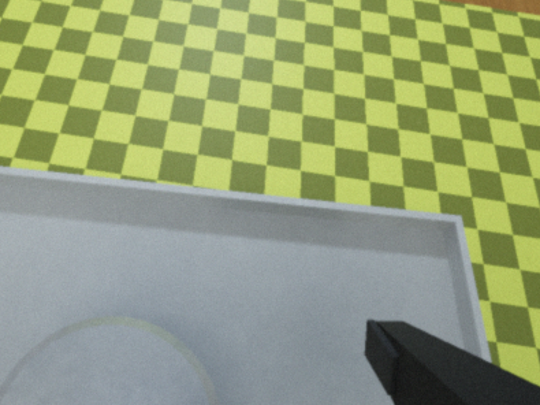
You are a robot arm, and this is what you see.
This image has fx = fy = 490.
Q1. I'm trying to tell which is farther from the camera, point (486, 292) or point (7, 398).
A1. Point (486, 292).

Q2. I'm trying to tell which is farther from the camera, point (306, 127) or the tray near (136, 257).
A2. Point (306, 127).

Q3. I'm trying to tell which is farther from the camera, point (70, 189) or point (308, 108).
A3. Point (308, 108).

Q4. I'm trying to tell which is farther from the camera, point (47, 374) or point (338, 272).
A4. Point (338, 272).

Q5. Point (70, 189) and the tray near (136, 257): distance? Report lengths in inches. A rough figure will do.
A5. Approx. 2 inches.

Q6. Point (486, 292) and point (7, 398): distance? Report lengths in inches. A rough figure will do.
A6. Approx. 9 inches.

